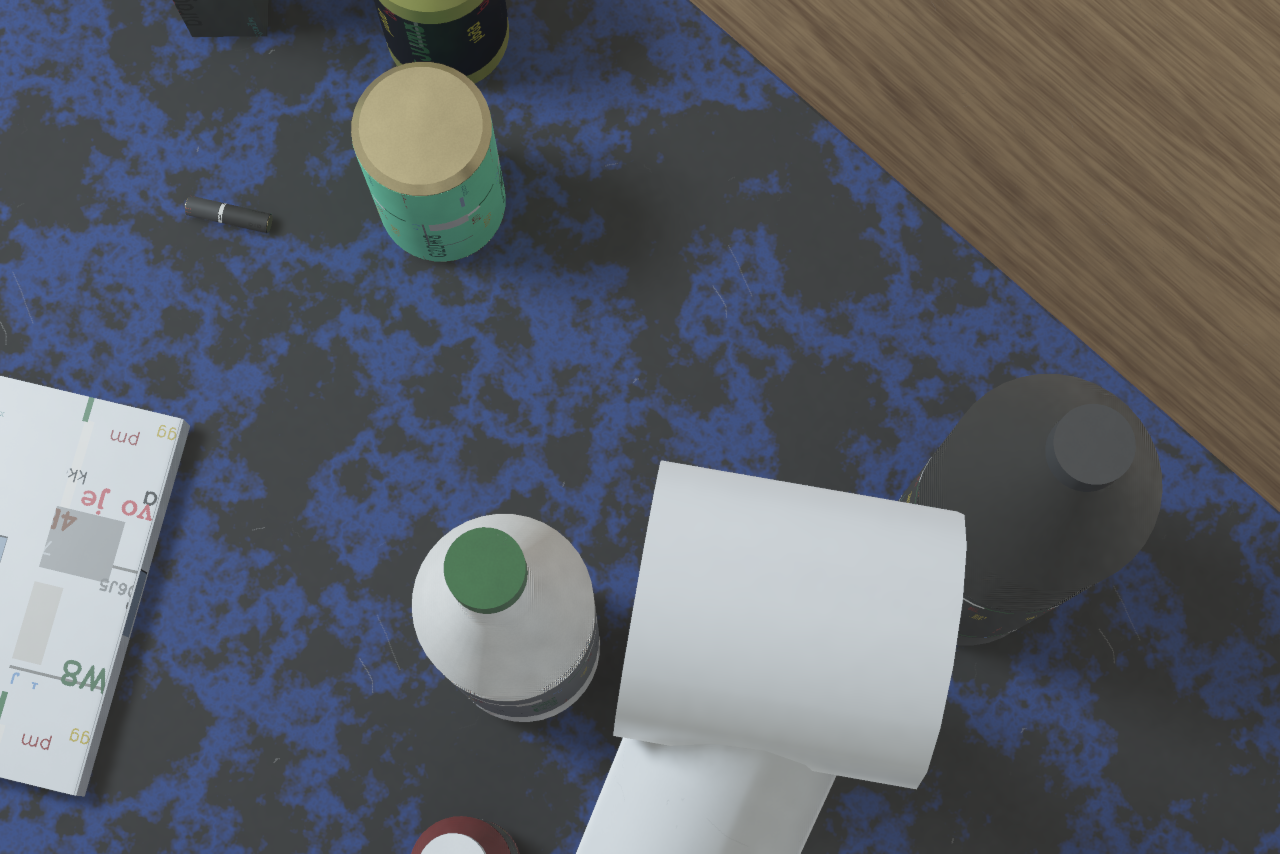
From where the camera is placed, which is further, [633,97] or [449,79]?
[633,97]

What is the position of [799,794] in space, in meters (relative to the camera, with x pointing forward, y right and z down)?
(0.479, 0.036, 0.083)

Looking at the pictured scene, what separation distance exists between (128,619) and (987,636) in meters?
0.423

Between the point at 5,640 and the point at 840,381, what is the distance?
439 millimetres

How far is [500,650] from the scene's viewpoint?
2.790ft

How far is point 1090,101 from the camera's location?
2.084 meters

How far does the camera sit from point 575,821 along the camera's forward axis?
1.055m

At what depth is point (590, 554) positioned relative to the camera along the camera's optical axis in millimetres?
1081

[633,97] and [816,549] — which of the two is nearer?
[816,549]

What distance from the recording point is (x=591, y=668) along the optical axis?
1.019 m

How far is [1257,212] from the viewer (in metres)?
2.063

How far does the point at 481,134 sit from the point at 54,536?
0.976ft

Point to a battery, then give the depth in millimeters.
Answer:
(228, 214), 1104 millimeters

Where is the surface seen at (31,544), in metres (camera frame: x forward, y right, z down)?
(1.063, -0.303, 0.059)

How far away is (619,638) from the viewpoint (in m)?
1.073

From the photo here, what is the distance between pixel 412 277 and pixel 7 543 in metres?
0.244

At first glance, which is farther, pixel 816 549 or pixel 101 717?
pixel 101 717

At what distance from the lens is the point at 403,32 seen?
3.478ft
